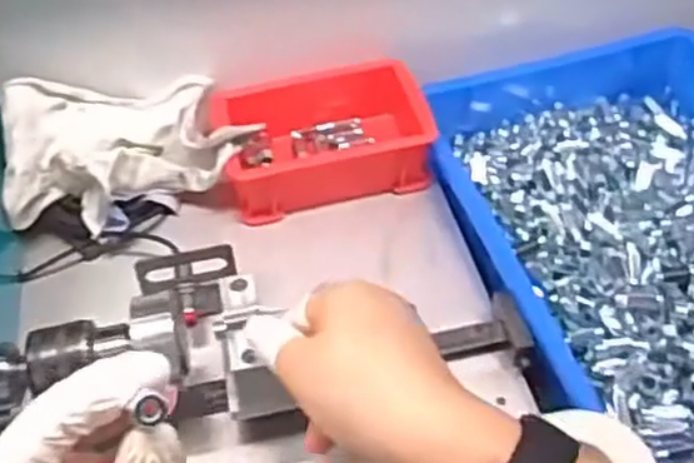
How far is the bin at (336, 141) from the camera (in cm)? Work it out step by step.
Endpoints: (223, 173), (437, 132)
True size ≈ 16.3 cm
Size in pixels = √((437 − 223)² + (173 − 132)²) = 218 px
Focal length ≈ 840 px
Distance = focal length × true size ÷ size in pixels = 840 × 16.3 ÷ 218 = 62.8 cm
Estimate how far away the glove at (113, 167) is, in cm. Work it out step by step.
Endpoints: (2, 133), (258, 130)
True size ≈ 18.5 cm
Size in pixels = √((258 − 2)² + (133 − 130)²) = 256 px
Distance = focal length × true size ÷ size in pixels = 840 × 18.5 ÷ 256 = 60.7 cm
